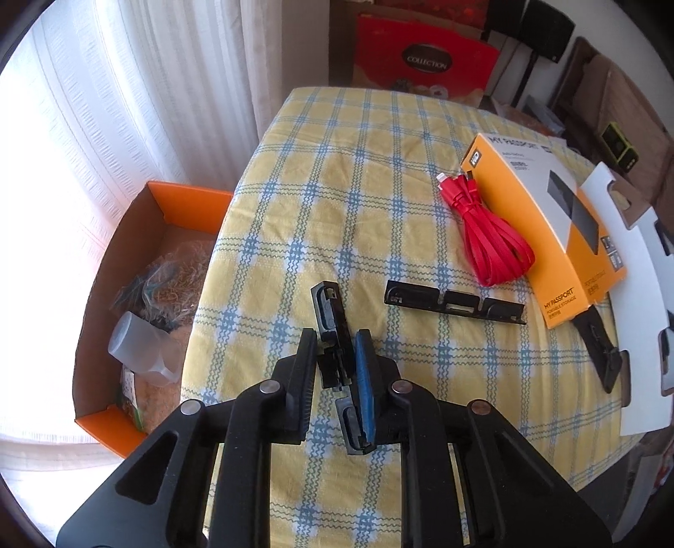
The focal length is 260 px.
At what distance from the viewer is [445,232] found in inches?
6.15

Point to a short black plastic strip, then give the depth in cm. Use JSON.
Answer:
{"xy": [331, 307], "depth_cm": 12.9}

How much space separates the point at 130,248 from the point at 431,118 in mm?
366

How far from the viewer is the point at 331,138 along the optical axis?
0.645ft

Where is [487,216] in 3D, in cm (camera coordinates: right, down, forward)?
(9.2, -3.3, 13.6)

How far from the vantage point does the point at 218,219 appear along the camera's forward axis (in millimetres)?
282

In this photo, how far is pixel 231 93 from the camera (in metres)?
0.251

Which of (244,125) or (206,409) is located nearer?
(206,409)

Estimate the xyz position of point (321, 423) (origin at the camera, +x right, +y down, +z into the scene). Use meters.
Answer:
(-0.006, 0.072, 0.109)

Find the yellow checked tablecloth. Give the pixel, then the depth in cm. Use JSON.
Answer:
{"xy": [337, 189], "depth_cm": 17.0}

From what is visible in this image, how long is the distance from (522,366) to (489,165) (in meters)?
0.135

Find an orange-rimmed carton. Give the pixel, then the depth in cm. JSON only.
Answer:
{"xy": [185, 198], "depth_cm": 25.5}

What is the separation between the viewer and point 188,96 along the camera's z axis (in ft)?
0.733

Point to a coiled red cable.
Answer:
(489, 236)

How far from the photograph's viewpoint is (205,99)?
0.790 feet

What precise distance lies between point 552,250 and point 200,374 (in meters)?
0.212

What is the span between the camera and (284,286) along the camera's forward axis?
14.1cm

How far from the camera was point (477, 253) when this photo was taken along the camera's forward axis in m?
0.135

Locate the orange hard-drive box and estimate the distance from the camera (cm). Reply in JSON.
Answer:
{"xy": [544, 202], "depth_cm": 12.1}

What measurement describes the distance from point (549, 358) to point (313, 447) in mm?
149

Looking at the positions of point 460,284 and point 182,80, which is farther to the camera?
point 182,80

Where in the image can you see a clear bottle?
(143, 350)

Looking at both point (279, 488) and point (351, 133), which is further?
point (351, 133)
